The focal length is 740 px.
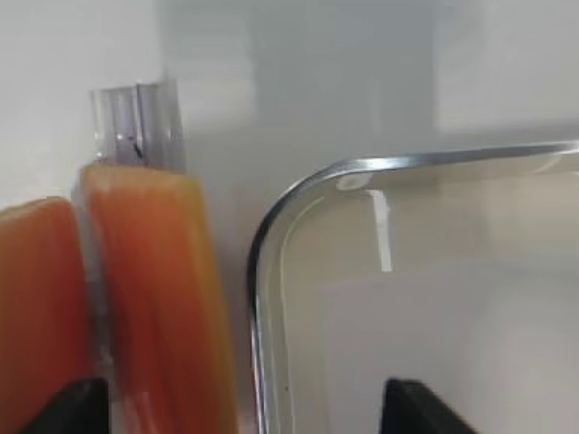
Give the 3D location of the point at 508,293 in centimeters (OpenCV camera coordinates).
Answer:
(6.4, 2.3, 22.3)

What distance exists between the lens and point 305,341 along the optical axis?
21.7cm

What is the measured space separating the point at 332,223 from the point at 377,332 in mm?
35

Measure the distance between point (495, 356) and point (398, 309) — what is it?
3.3 centimetres

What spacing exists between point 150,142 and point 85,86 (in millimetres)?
23

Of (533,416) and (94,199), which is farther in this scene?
(533,416)

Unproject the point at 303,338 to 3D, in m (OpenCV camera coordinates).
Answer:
(0.004, 0.036, 0.217)

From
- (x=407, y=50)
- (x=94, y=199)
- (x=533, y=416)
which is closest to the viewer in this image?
(x=94, y=199)

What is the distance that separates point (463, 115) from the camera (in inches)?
8.31

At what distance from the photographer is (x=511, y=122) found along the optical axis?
8.39 inches

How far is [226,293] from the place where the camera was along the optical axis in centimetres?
21.1

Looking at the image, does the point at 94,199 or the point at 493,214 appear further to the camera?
the point at 493,214

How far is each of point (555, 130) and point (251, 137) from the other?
0.086 meters

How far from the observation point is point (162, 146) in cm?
20.1

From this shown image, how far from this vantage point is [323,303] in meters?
0.217

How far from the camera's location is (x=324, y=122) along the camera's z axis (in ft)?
0.679

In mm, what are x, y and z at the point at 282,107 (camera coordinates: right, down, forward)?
(-2, -30, 205)

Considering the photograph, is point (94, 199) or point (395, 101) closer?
point (94, 199)

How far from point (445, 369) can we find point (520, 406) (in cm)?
2.6

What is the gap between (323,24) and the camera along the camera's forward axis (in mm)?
203

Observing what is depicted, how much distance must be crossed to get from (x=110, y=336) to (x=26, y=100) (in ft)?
0.223

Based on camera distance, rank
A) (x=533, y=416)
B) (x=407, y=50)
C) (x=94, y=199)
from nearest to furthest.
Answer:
(x=94, y=199) → (x=407, y=50) → (x=533, y=416)

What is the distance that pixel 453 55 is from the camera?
208 mm
